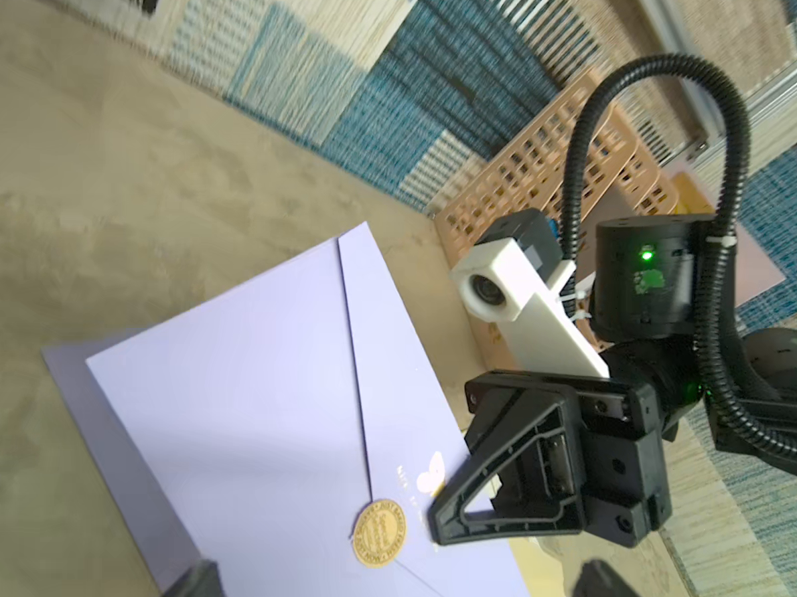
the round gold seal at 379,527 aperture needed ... 2.3 centimetres.
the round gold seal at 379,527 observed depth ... 18.8 centimetres.
